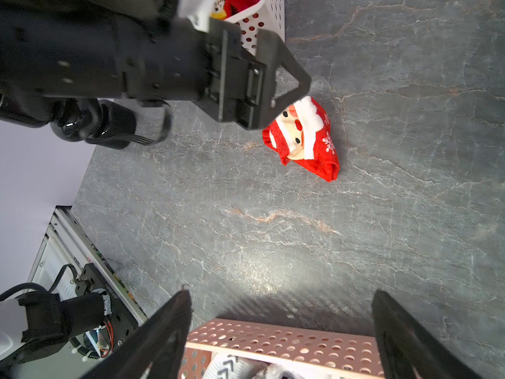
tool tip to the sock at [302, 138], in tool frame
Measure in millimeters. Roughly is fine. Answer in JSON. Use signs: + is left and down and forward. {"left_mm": -27, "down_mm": -17, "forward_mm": 200}
